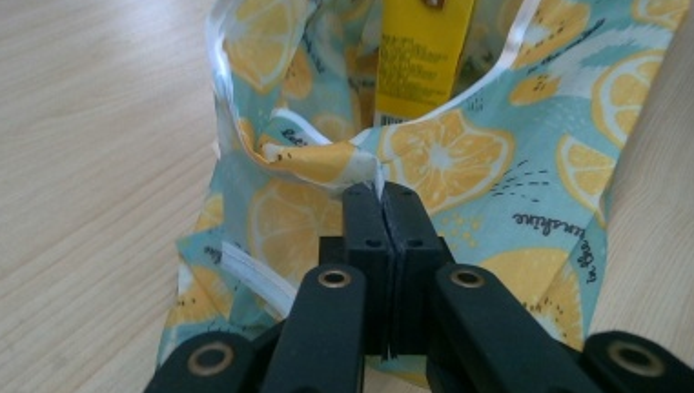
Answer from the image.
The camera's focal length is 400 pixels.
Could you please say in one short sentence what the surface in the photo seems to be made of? It seems to be made of pale wood or a wood-effect laminate.
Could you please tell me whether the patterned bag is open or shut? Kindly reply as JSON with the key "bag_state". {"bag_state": "open"}
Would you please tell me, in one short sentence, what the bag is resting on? The bag is resting on a light surface with a wood-grain look.
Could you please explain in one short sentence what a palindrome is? A palindrome is a word or phrase that reads the same forwards and backwards, such as "level".
Give an estimate of the distance between the yellow box @ (427, 42) and the spot at pixel (66, 20). Answer in cm. Tell me briefly. Looks like 33.4 cm.
